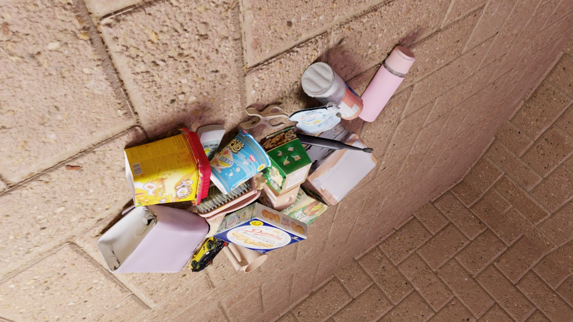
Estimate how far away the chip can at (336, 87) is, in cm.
91.6
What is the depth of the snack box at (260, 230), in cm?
108.1
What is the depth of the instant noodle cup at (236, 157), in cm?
82.9
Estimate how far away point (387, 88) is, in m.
1.019
